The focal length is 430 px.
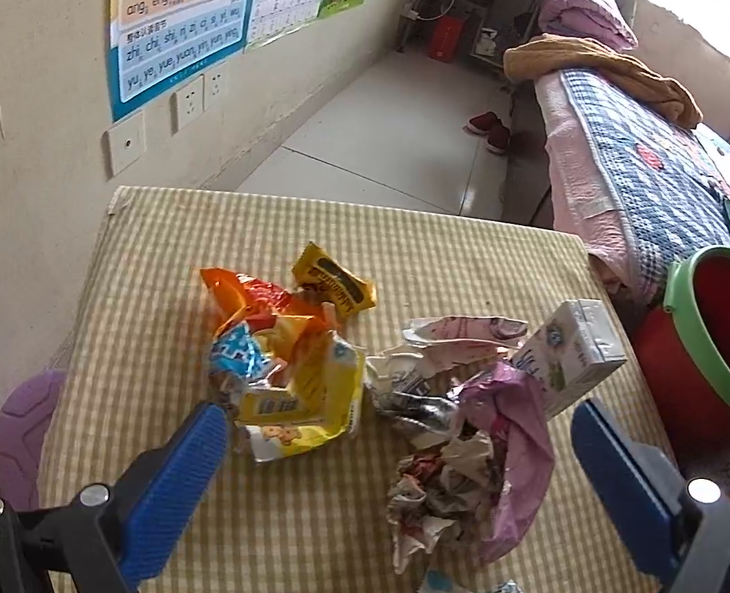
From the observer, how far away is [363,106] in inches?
60.25

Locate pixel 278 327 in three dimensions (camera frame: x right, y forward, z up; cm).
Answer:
(-5.6, 27.1, -2.0)

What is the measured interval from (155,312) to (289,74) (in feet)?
3.32

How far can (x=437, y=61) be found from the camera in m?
2.08

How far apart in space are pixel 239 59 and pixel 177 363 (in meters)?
0.77

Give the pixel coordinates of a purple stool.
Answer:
[24,431]

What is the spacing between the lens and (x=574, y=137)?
770mm

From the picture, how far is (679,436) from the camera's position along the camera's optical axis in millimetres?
341

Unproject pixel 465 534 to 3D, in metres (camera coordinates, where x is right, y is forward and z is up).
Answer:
(0.060, 0.233, -0.151)

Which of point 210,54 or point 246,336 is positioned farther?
point 210,54

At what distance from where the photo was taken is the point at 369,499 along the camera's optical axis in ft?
0.87

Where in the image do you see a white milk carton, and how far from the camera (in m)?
(570, 359), 0.252 m

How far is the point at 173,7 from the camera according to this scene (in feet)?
1.69

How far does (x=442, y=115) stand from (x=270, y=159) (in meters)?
0.82

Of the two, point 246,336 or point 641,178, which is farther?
point 641,178

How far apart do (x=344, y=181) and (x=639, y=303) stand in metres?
0.92

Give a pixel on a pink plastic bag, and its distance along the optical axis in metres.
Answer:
(518, 459), 0.239 metres

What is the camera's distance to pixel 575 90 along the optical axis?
0.98 meters

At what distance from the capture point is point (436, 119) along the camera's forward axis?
5.256ft

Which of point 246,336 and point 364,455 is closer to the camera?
point 246,336
